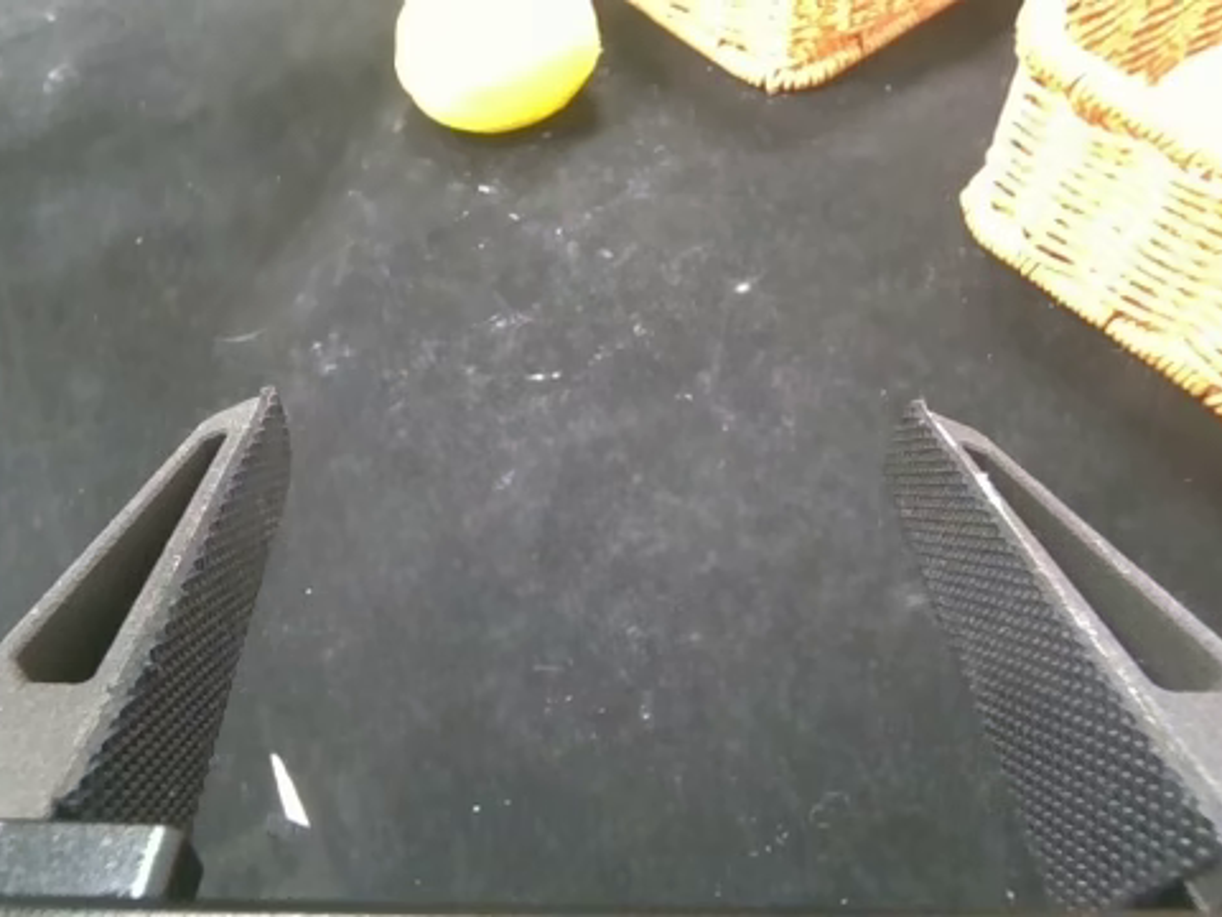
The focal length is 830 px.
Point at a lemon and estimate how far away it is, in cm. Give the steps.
Position in the image: (495, 54)
Endpoints: (395, 66), (594, 66)
Span in pixels = 594 - 395 = 199 px
Actual span ≈ 8.1 cm
Distance from the camera = focal length * actual span / span in pixels = 830 * 8.1 / 199 = 33.8 cm
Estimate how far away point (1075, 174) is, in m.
0.230
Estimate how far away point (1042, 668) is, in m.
0.090
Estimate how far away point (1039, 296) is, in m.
0.259
